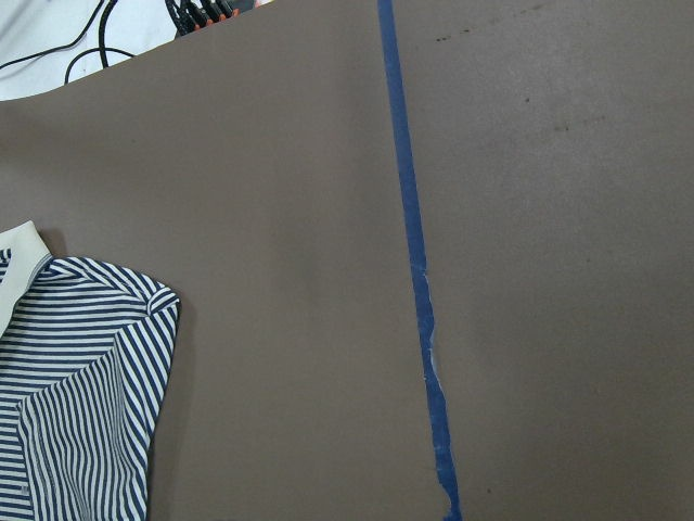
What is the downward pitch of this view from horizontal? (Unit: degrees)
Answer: 66 degrees.
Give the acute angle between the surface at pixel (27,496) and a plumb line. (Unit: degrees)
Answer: 90 degrees.
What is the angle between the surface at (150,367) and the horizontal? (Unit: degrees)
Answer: 21 degrees.
